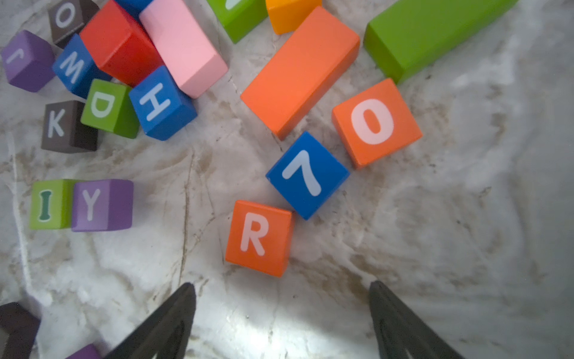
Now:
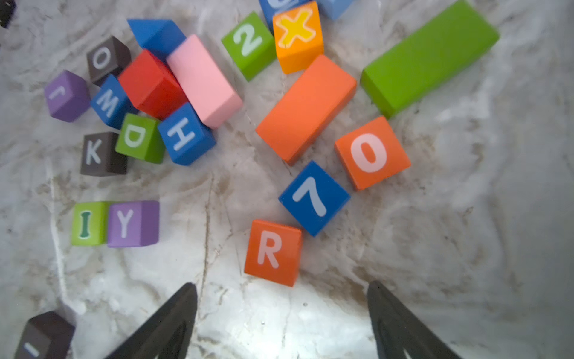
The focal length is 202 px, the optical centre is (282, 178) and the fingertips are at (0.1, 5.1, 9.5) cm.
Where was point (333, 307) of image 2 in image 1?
[326, 300]
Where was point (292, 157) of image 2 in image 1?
[283, 128]
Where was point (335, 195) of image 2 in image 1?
[331, 171]
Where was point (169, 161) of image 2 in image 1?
[143, 135]
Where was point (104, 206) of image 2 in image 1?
[67, 184]
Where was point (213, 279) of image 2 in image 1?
[192, 268]
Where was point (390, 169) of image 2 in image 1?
[396, 141]
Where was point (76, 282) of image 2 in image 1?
[41, 271]
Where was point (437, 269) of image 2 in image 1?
[447, 258]
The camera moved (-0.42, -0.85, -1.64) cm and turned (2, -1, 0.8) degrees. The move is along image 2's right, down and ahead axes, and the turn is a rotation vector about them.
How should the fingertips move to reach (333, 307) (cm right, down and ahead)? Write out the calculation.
Match in image 1: (326, 300)
Lens distortion: small
Corrected for the turn = (326, 300) rotated by (-2, 1, -0.8) degrees = (333, 310)
Shift in y = 310 - 307 = 3 px, too small to triangulate
Depth by eye ≈ 11.6 cm
Right of the camera ≈ 2.9 cm
Down from the camera ≈ 6.9 cm
From the fingertips = (right, down, depth) - fingertips = (2.9, 6.9, 11.6) - (0.1, 5.1, 9.5) = (2.8, 1.8, 2.1) cm
If I closed now, would that point be between the fingertips? no
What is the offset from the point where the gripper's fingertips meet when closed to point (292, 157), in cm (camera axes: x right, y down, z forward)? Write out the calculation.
Match in image 1: (283, 128)
Lens distortion: small, but non-square pixels can throw off triangulation
Depth by eye ≈ 12.0 cm
Right of the camera = (x - centre x) × depth / focal length = (292 - 282) × 12.0 / 202 = 0.6 cm
Down from the camera = (y - centre y) × depth / focal length = (157 - 178) × 12.0 / 202 = -1.2 cm
From the fingertips = (right, down, depth) - fingertips = (0.6, -1.2, 12.0) - (0.1, 5.1, 9.5) = (0.5, -6.3, 2.5) cm
If I closed now, would that point be between the fingertips? no
